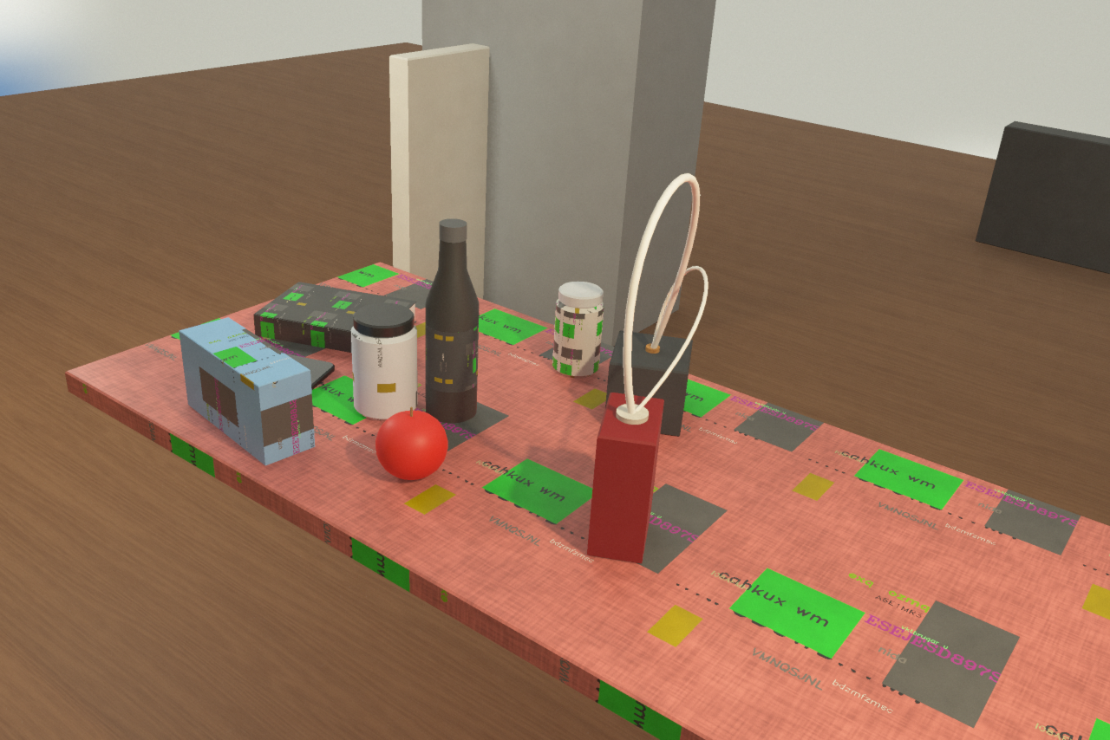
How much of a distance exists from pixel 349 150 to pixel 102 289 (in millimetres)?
1740

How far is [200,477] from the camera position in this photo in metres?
2.125

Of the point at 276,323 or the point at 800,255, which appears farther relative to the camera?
the point at 800,255

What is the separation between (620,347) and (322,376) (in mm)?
366

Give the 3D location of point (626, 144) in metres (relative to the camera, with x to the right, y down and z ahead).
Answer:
(0.181, -0.572, 2.548)

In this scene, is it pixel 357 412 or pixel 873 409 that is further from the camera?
pixel 873 409

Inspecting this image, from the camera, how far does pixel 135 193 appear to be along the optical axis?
12.385ft

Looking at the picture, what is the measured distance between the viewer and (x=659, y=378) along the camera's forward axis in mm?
1129

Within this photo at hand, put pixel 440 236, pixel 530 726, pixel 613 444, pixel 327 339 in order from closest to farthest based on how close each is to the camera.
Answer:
pixel 613 444 < pixel 440 236 < pixel 327 339 < pixel 530 726

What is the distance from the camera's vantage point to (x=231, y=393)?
106.5 centimetres

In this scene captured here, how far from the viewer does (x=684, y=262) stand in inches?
41.24

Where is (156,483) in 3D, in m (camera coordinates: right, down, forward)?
(-0.829, 0.237, 2.093)

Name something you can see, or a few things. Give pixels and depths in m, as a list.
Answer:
- bottle (452, 331): 1.106 m
- jar (577, 329): 1.240 m

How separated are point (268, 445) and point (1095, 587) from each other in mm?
827

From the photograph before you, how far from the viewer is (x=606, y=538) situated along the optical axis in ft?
3.075

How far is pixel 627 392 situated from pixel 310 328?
561 millimetres

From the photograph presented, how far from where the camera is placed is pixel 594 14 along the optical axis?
8.130 ft

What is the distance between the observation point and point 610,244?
2.684m
